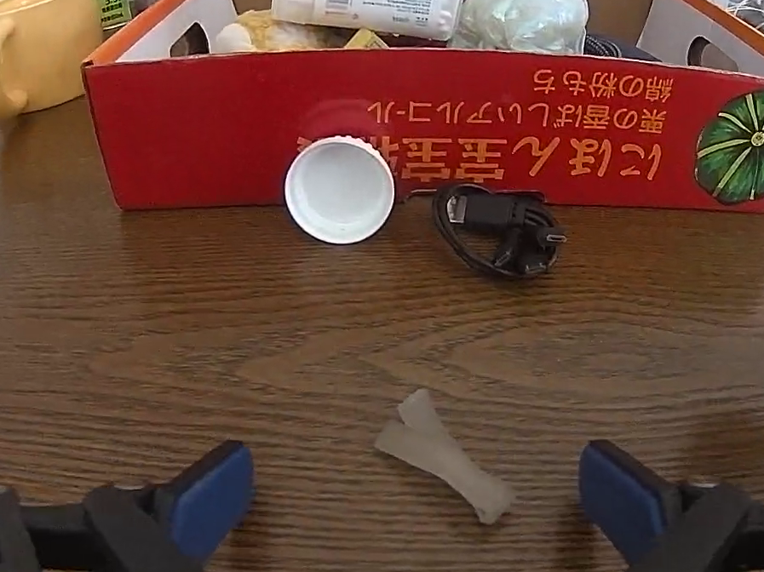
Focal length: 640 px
The yellow mug vs the cap at pixel column 337, row 184: smaller in real life is the cap.
Carrying the yellow mug to the cap at pixel column 337, row 184 means a horizontal move to the right in the frame.
Sliding the yellow mug over to the cap at pixel column 337, row 184 would move it in the image in this vertical direction: down.
